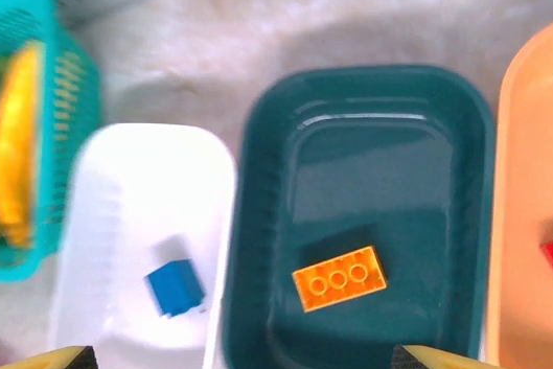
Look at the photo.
**Question:** To tow the white container located at (153, 191) toward the nearer side edge of the picture, do you pull it right?
(a) yes (b) no
**Answer:** b

**Question:** In a 180-degree rotated copy of this photo, is the gripper to the left of the blue brick located at (176, 287)?
(a) yes (b) no
**Answer:** a

